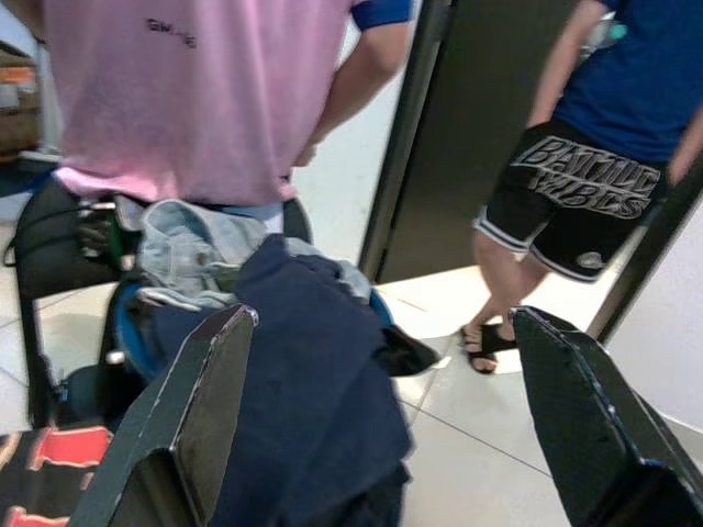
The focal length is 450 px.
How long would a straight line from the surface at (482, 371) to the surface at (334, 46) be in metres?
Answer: 1.069 meters.
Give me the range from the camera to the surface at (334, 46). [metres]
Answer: 0.569 meters.
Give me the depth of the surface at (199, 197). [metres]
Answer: 0.610 meters.
